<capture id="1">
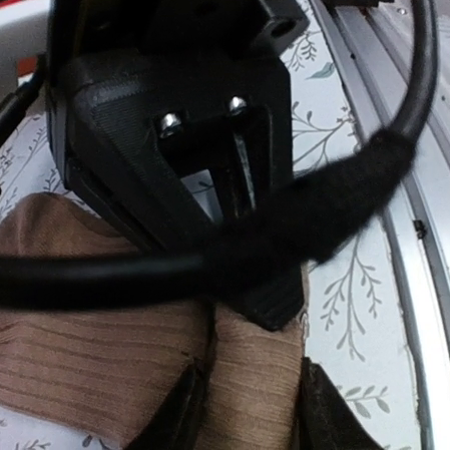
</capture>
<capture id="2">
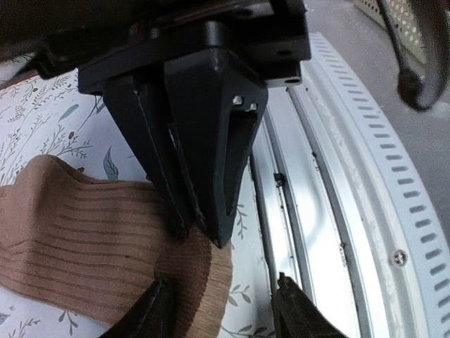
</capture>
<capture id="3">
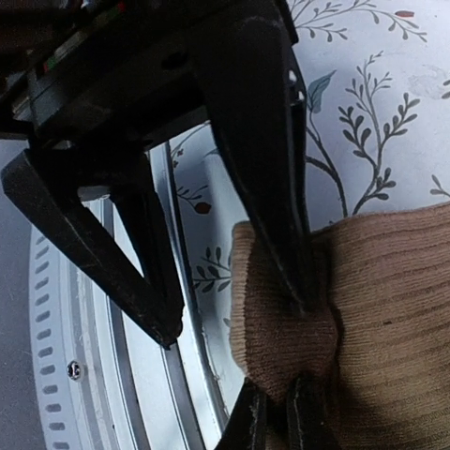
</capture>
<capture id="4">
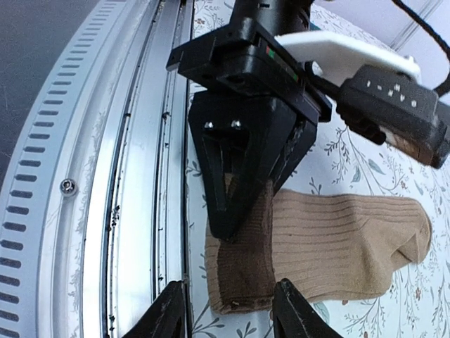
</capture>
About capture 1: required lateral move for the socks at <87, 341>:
Left
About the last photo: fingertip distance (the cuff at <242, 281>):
0.9 inches
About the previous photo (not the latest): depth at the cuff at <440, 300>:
3.4 inches
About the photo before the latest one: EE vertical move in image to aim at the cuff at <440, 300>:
Up
